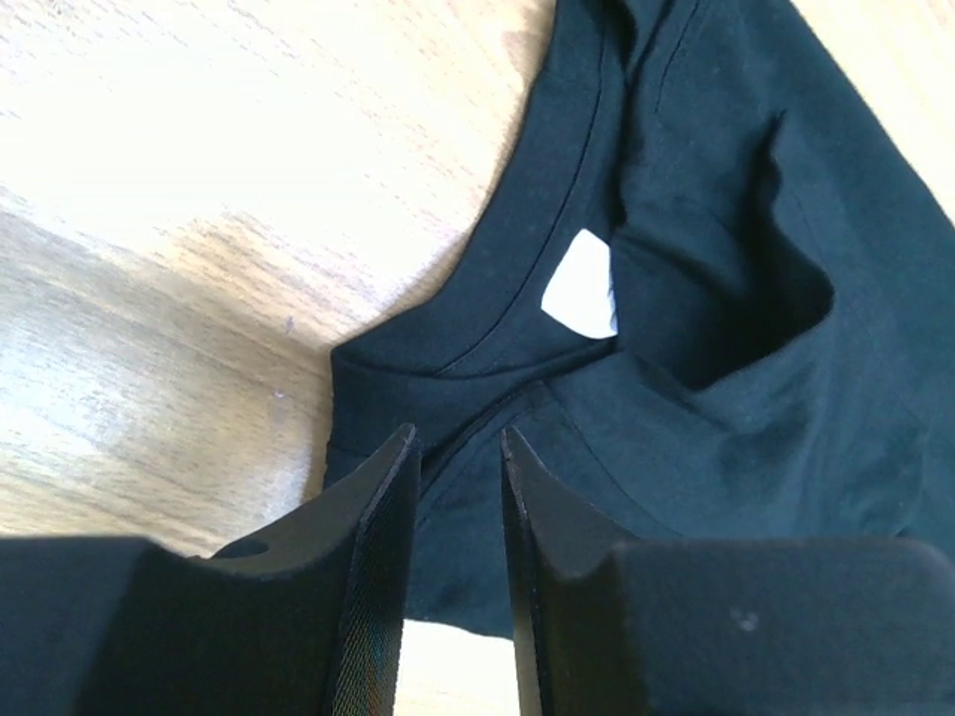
The white label sits 0.08 m from the gripper's fingertips.
